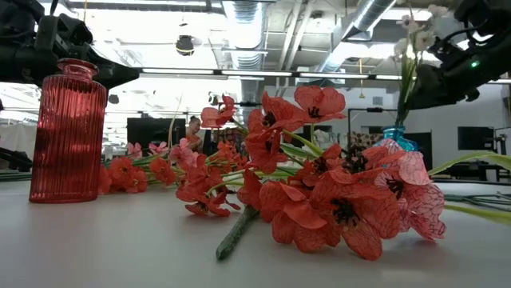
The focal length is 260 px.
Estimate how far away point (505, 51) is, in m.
0.396
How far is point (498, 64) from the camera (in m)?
0.408
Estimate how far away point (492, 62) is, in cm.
41.1
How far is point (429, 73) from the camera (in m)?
0.427
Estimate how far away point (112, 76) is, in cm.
40.6
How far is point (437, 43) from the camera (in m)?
0.459
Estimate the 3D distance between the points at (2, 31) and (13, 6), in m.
0.040
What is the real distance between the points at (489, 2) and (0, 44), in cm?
73.0
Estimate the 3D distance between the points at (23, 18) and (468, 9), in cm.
69.4
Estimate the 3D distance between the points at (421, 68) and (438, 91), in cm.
4.8
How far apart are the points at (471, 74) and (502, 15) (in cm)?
8.9
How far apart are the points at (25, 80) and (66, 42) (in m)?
0.083
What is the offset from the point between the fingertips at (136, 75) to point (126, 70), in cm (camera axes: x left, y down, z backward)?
1.2, -0.5, 0.9
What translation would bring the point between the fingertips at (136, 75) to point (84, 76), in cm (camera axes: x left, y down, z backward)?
5.7, 1.3, 4.4
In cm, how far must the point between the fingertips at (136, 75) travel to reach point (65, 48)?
9.8
